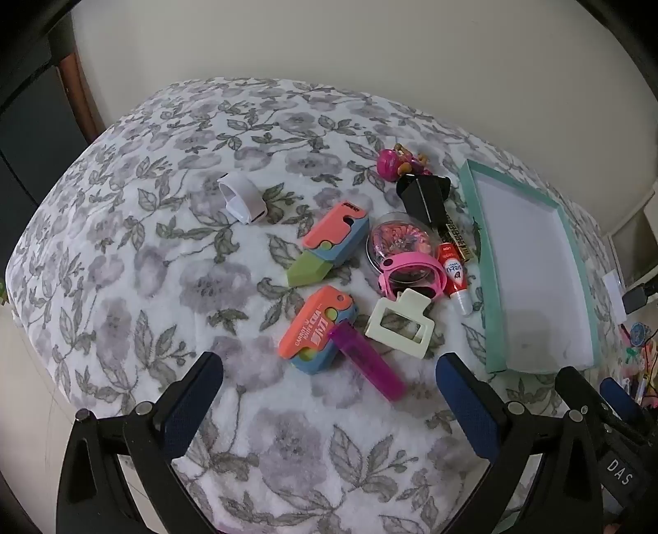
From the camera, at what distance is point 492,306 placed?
211 mm

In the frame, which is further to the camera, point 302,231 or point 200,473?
point 302,231

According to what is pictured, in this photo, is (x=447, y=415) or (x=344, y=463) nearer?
(x=344, y=463)

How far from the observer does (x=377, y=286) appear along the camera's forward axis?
0.230m

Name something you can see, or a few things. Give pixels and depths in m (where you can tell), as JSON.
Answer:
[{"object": "purple lighter", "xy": [368, 362], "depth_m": 0.181}, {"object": "red glue tube", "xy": [455, 273], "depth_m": 0.222}, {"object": "orange toy knife", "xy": [315, 335], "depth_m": 0.186}, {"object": "pink band", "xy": [413, 273]}, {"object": "cream hair clip", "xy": [401, 327]}, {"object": "clear round case", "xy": [397, 247]}]

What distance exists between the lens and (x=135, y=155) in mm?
298

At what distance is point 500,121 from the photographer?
353mm

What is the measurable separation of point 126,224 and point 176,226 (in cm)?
8.5

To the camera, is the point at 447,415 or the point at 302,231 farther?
the point at 302,231

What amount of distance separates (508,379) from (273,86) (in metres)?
0.638

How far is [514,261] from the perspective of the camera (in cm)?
25.8

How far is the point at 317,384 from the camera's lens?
0.619ft

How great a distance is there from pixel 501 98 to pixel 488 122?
0.220 ft

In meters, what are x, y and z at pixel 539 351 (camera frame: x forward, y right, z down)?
(0.210, 0.248, 0.080)

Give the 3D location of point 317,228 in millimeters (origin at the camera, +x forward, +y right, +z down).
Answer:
(229, -10, -50)

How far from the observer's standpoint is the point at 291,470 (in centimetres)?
15.6

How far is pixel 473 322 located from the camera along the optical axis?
0.730 ft

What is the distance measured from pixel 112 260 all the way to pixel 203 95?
0.428 m
